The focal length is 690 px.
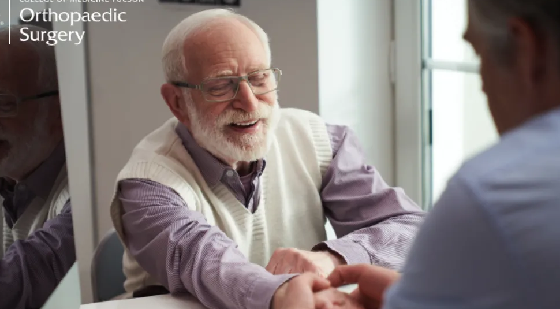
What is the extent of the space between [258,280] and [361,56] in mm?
1612

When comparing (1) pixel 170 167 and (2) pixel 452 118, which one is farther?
(2) pixel 452 118

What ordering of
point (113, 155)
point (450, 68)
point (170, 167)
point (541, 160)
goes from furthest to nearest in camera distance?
point (113, 155) > point (450, 68) > point (170, 167) > point (541, 160)

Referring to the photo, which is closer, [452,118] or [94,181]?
[452,118]

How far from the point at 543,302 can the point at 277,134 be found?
54.0 inches

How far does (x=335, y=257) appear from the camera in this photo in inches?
58.9

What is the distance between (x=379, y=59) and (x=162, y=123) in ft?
3.28

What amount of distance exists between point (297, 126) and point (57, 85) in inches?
32.0

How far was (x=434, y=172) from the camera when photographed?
104 inches

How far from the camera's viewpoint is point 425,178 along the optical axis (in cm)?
266

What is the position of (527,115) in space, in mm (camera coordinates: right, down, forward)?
(238, -37, 668)

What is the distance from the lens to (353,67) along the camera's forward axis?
2675 millimetres

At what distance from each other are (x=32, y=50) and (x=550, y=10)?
2.56 feet

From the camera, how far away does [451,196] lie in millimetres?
606

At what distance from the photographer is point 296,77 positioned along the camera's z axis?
2668 millimetres

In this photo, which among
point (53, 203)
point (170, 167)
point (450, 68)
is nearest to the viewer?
point (53, 203)

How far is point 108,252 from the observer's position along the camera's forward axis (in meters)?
1.88

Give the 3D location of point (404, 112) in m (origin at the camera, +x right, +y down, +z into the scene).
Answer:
(0.49, -0.16, 2.70)

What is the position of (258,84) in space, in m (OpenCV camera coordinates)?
(-0.05, -0.18, 1.77)

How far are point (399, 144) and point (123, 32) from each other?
130 cm

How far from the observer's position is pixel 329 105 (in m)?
2.67

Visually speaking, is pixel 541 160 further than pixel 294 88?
No

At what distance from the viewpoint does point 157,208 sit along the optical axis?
1.51m
